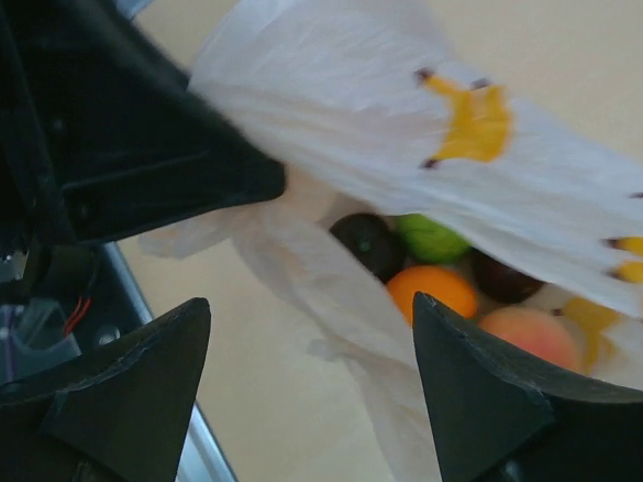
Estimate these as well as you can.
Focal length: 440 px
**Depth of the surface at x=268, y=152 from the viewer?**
About 16.5 centimetres

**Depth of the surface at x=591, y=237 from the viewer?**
About 13.9 centimetres

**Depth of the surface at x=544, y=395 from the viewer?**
About 6.3 centimetres

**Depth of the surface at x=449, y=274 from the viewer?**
About 31.3 centimetres

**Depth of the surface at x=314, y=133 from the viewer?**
About 15.5 centimetres

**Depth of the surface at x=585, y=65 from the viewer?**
About 35.9 centimetres

